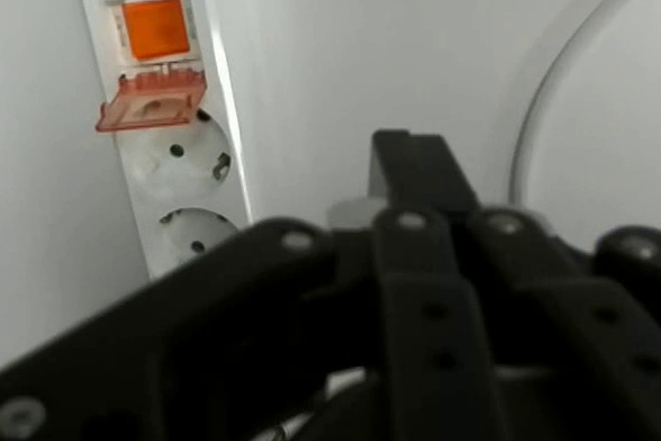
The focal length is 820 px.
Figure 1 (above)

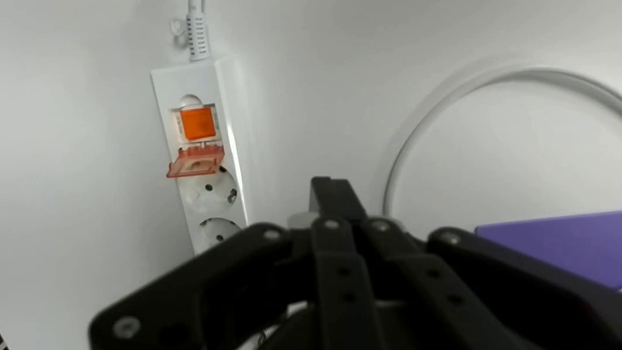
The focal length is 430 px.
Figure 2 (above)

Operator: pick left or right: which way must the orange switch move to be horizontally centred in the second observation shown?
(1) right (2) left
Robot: (1)
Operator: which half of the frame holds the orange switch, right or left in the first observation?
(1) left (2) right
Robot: (1)
